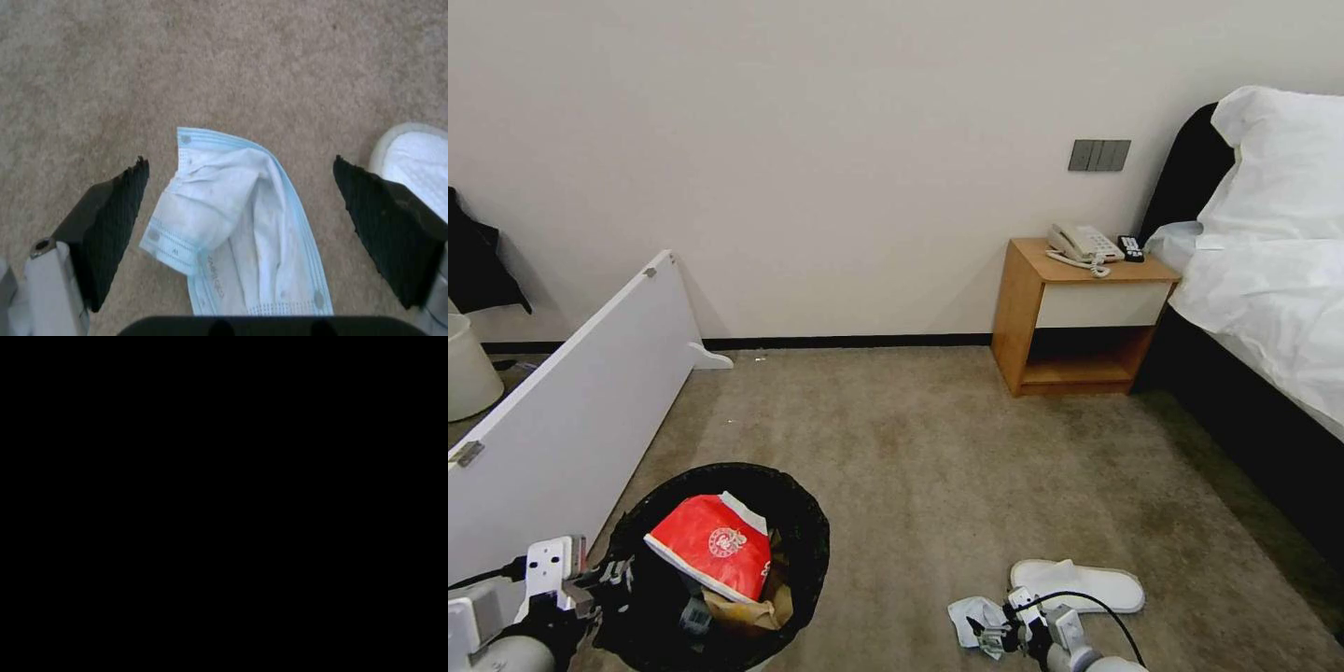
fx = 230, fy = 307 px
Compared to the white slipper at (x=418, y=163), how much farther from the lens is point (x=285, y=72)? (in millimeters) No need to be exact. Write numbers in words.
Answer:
Sixty-nine millimetres
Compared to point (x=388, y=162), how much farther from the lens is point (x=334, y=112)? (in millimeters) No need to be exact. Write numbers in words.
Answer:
Forty-nine millimetres
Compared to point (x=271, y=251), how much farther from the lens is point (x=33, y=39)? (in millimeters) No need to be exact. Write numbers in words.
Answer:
Eighty-four millimetres
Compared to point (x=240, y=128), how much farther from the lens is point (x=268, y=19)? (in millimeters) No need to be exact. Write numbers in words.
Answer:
Forty-two millimetres
